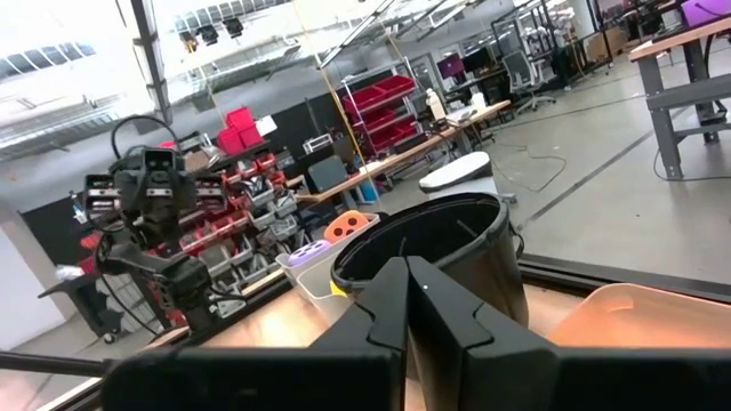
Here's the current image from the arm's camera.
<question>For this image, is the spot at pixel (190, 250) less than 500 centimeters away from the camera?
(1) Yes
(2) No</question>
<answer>1</answer>
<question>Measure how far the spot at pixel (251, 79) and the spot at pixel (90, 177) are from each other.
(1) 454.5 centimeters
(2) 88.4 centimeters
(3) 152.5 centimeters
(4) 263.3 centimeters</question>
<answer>1</answer>
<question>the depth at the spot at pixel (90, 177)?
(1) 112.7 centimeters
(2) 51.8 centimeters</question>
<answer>2</answer>
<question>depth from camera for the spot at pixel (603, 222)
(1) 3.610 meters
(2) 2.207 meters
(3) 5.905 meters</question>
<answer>2</answer>
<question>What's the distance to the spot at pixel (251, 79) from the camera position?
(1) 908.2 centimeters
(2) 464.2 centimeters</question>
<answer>2</answer>
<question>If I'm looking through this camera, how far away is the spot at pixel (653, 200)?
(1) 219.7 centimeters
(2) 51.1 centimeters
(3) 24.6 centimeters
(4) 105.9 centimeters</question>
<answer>1</answer>
